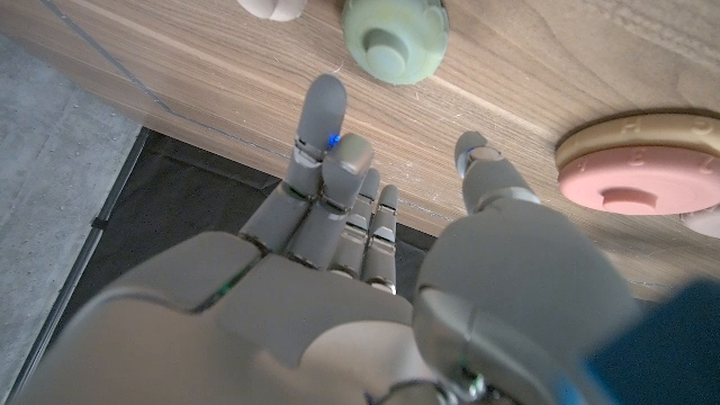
Roughly how far is the surface at (253, 156) from the surface at (349, 44) in the actual scene?
Answer:
518 millimetres.
Which has the larger distance to the camera, the surface at (655, 173) or the surface at (253, 156)?
Answer:
The surface at (253, 156).
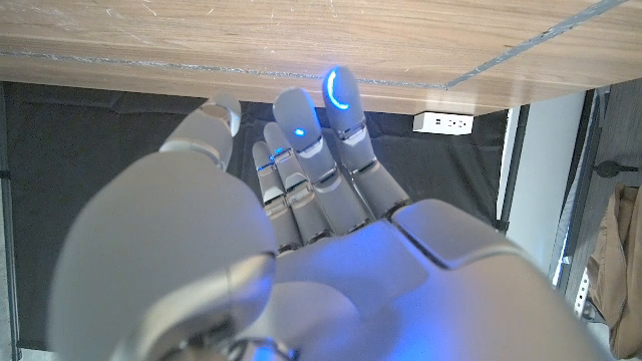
Roughly how far is the surface at (304, 24) from the surface at (507, 200) in the actual scene?
Answer:
696 millimetres.
Which has the larger distance to the camera, the surface at (402, 91) or the surface at (154, 132)?
Answer:
The surface at (154, 132).
